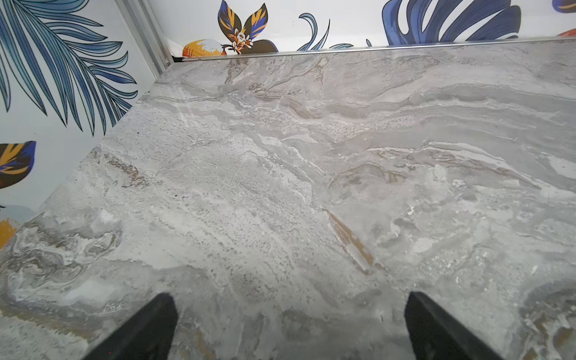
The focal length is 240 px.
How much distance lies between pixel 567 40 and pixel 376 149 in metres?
0.325

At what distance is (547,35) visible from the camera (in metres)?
0.342

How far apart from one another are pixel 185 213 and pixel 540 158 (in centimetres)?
30.1

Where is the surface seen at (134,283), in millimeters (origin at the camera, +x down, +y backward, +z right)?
(68, -176, -108)

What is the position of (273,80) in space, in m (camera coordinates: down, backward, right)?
(-0.130, -0.333, -0.020)

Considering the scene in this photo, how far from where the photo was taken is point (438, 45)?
0.364 m

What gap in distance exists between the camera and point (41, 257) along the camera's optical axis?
0.652 feet

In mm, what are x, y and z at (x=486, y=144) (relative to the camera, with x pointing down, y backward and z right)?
(-30, -215, 179)

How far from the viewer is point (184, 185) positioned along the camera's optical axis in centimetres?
23.1

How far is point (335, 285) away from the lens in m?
0.159

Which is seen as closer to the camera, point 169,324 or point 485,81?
point 169,324

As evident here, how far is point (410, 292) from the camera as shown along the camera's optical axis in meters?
0.150

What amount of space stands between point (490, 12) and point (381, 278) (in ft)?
1.336

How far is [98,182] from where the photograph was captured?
246 mm

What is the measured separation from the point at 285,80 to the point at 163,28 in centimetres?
26.2

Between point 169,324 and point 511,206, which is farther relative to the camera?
point 511,206

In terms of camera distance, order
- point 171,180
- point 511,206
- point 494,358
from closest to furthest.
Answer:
point 494,358 → point 511,206 → point 171,180

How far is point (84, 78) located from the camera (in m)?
0.320

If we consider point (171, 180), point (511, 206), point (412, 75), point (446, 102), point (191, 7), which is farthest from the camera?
point (191, 7)

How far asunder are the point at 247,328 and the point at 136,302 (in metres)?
0.080

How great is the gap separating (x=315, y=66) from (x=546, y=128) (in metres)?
0.257

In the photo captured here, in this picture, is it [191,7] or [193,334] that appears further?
[191,7]

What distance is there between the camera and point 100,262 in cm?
19.0
